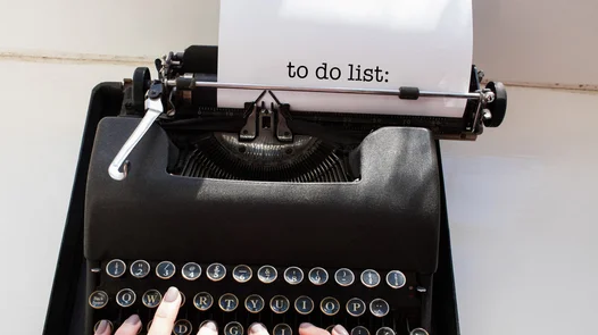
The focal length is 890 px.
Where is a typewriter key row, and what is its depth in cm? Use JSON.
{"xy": [247, 273], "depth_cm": 65.7}
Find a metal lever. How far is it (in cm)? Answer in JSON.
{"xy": [139, 131], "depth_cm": 66.7}
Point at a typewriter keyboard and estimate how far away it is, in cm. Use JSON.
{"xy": [272, 307], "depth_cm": 65.7}
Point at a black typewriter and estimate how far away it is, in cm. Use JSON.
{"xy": [275, 231], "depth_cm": 66.3}
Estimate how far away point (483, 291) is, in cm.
77.7
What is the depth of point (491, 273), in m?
0.785
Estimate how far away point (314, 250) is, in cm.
66.3
